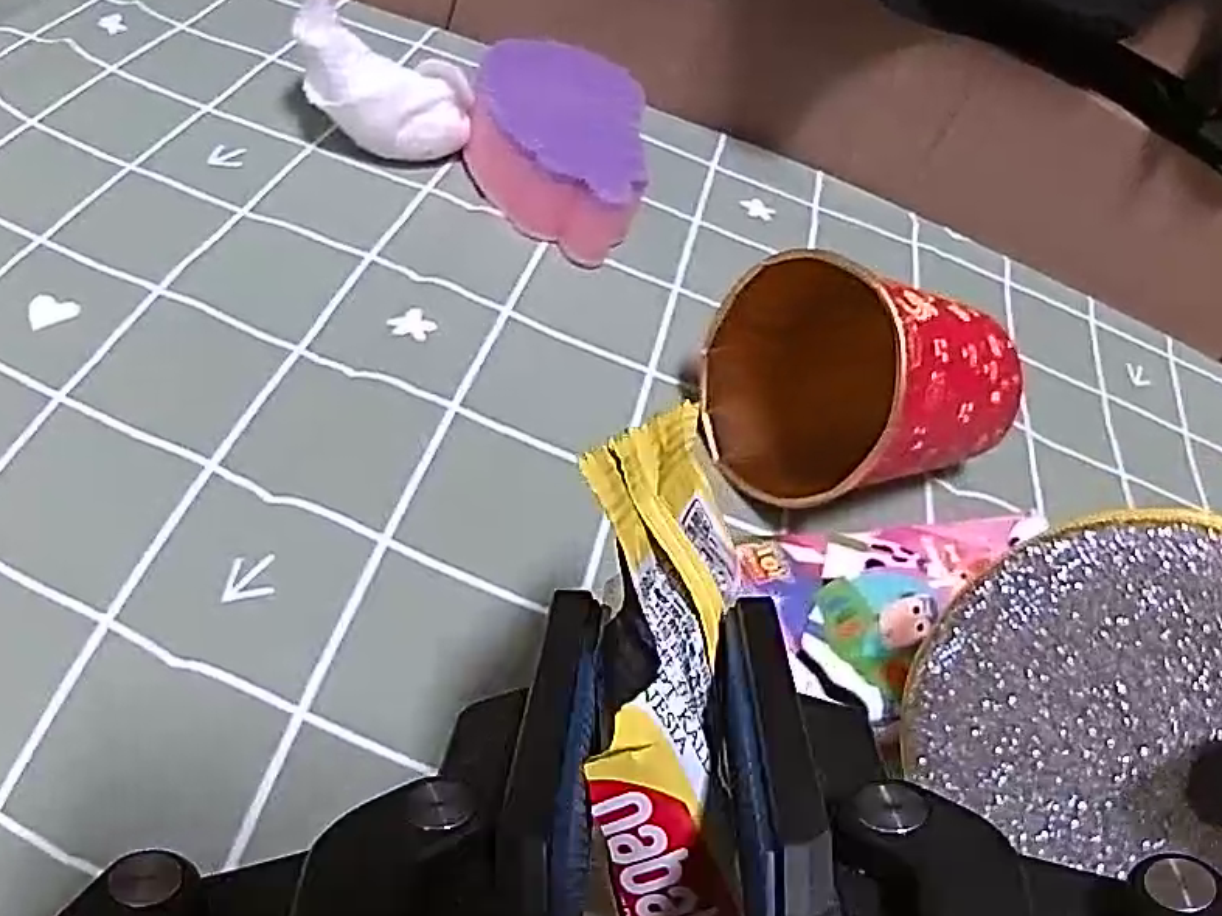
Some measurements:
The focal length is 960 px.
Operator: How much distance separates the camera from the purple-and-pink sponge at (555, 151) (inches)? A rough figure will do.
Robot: 12 inches.
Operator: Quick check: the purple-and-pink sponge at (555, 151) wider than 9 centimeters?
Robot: no
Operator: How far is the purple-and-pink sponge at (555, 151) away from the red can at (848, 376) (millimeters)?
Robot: My estimate is 125 millimeters.
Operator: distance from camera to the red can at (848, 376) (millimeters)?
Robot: Roughly 279 millimeters from the viewpoint.
